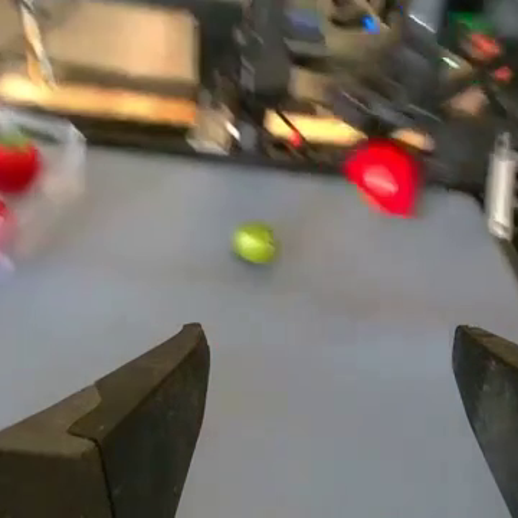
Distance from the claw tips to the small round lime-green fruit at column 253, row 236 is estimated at 42 cm.
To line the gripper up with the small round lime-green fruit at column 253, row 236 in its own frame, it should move 5 cm to the left and 10 cm down.
